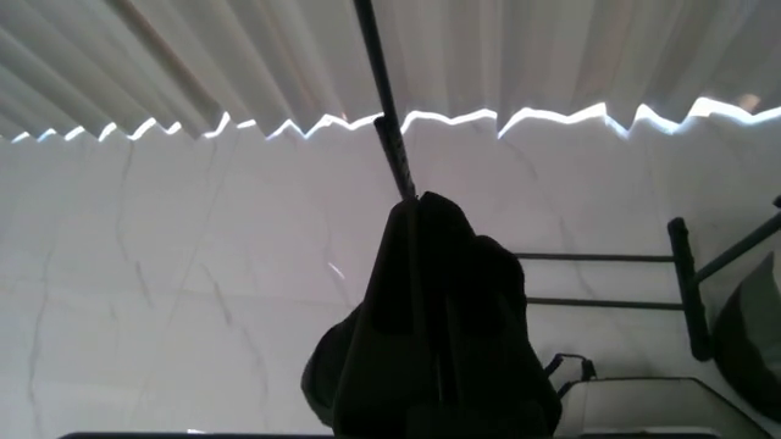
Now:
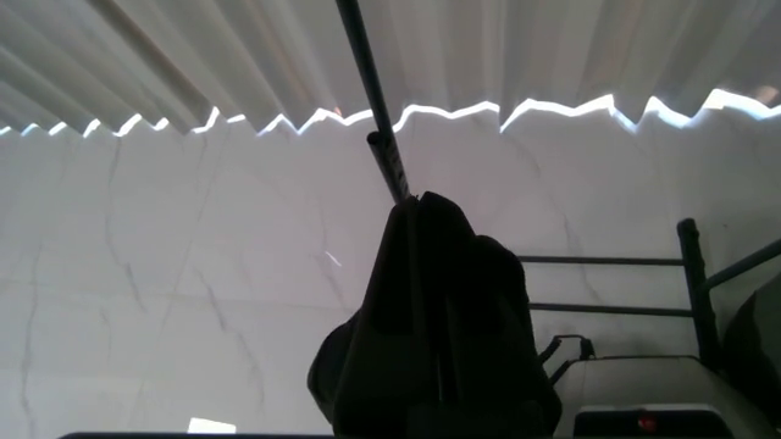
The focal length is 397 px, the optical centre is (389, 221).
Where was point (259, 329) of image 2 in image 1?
[263, 324]
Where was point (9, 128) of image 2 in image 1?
[26, 134]
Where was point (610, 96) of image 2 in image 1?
[603, 105]
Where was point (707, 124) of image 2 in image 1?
[694, 131]
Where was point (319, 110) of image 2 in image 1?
[325, 116]
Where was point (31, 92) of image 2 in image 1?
[51, 96]
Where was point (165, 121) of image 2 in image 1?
[178, 125]
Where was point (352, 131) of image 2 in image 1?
[356, 135]
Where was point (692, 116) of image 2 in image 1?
[680, 122]
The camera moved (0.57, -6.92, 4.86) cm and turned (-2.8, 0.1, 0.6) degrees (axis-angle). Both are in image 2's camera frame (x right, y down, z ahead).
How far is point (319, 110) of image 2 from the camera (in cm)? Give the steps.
Same point in image 1: (325, 116)
Lens distortion: small
Corrected for the turn = (325, 116) rotated by (2.8, -0.1, -0.6) degrees = (322, 96)
Parallax in y = 96 - 110 = -14 px
Pixels from centre = 96 - 221 = -125 px
Depth = (focal length * move down - pixels from centre * move ahead) / parallax = (397 * (-6.92) - (-125) * 4.86) / (-14) = (-2747.24 - (-607.5)) / (-14) = -2139.74 / (-14) = 152.8 cm
